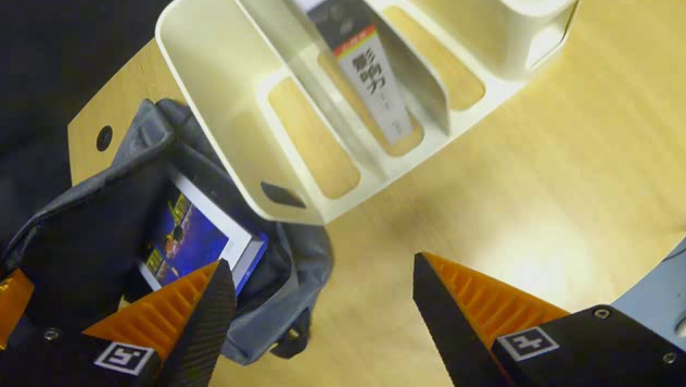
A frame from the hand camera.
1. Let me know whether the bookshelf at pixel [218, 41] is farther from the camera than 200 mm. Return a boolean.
true
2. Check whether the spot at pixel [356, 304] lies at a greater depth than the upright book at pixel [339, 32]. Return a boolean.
true
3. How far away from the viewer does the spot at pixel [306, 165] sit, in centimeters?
39.8
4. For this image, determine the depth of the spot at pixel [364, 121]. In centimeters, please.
38.0
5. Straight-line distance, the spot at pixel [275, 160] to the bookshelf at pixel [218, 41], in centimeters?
16.3
